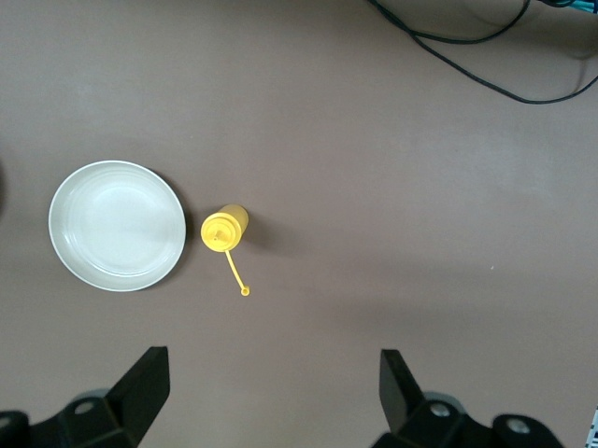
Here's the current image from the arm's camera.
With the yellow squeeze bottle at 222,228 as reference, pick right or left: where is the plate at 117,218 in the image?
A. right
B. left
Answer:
B
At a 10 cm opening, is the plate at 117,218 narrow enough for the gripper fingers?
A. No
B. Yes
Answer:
A
